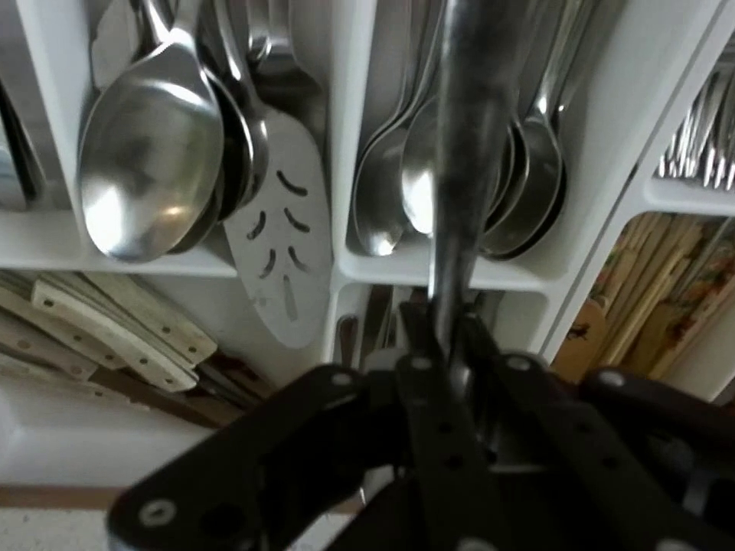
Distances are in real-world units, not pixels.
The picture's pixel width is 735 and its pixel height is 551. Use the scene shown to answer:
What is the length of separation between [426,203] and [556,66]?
77 millimetres

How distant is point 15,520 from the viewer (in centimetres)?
25.9

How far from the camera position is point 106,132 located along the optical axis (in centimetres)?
22.4

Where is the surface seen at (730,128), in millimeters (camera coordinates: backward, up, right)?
(-258, 65, 159)

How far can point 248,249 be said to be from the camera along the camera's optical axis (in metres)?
0.27

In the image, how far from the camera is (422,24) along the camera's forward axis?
22.9 centimetres

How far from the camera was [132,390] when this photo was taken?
37.7 centimetres

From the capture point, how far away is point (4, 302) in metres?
0.31

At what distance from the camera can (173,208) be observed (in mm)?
233

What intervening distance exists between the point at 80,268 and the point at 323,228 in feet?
0.39

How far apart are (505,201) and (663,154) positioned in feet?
0.23

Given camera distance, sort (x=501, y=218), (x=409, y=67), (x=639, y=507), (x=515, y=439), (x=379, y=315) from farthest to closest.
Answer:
(x=379, y=315) > (x=501, y=218) > (x=409, y=67) > (x=515, y=439) > (x=639, y=507)

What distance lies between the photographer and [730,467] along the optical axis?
0.10 m

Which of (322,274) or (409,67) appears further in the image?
(322,274)

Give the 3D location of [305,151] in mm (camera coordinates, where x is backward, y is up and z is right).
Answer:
(-247, 55, -27)

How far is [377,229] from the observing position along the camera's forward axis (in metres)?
0.27

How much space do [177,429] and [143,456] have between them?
3.4 cm

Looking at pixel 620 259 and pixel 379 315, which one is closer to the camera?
pixel 620 259

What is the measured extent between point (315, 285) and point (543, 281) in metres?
0.11

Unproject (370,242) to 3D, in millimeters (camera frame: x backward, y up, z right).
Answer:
(-270, 16, 1)

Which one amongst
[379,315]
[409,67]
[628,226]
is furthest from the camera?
[379,315]

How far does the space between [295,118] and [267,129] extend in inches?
0.56

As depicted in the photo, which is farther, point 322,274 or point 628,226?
point 628,226
